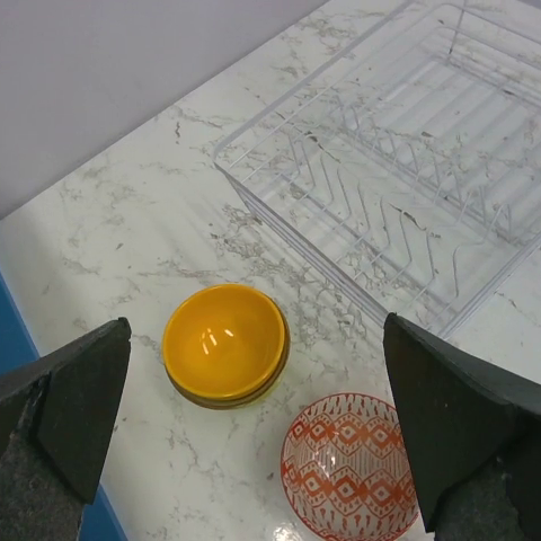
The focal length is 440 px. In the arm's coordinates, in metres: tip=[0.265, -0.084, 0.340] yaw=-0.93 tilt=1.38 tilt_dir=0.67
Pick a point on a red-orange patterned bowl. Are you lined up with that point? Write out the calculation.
Red-orange patterned bowl: pixel (349, 467)
Where the gripper would land if lowered vertically: (324, 444)
Offset right in the picture ~ 0.021 m
Offset up in the picture ~ -0.020 m
Picture right, in the arm's axes = (cos(yaw), sin(yaw)) = (cos(-0.93), sin(-0.93)) = (0.598, -0.802)
Picture up, in the arm's axes = (-sin(yaw), cos(yaw)) = (0.802, 0.598)
Move = offset right * picture right + offset up * picture up = 0.021 * (0.598, -0.802) + (-0.020) * (0.802, 0.598) = (-0.003, -0.029) m
New position = tip + move = (0.265, -0.084) + (-0.003, -0.029) = (0.262, -0.113) m
Distance to move = sqrt((-0.003)**2 + (-0.029)**2) = 0.029 m
Lined up (within 0.02 m)? 0.029 >= 0.02, so no
